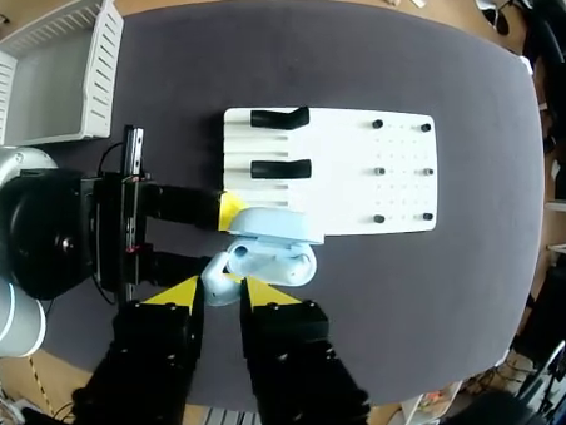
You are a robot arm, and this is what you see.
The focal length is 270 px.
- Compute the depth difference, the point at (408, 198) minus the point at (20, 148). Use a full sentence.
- Along the optical axis, the point at (408, 198) is offset behind the point at (20, 148) by 20.8 centimeters.
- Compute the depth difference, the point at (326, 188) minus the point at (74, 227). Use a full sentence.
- Along the optical axis, the point at (326, 188) is offset behind the point at (74, 227) by 21.2 centimeters.
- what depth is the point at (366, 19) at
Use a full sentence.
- The point at (366, 19) sits 31.3 centimeters from the camera.
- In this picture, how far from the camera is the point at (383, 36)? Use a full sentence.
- The point at (383, 36) appears at a camera distance of 31.7 centimeters.
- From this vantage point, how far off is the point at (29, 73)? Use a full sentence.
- Measured from the camera, the point at (29, 73) is 28.5 centimeters away.
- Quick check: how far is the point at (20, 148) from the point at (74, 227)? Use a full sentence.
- The actual distance between the point at (20, 148) and the point at (74, 227) is close to 10.6 centimeters.
